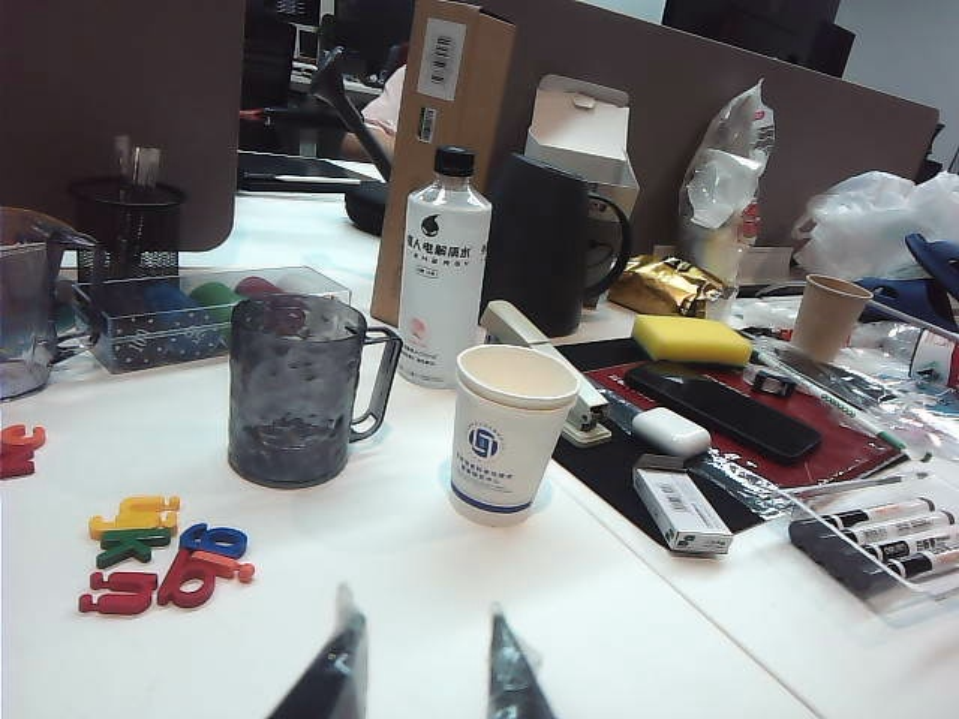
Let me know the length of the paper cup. ~10.7 centimeters.
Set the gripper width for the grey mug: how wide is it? ~10.0 centimeters.
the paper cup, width ~6.2 centimeters.
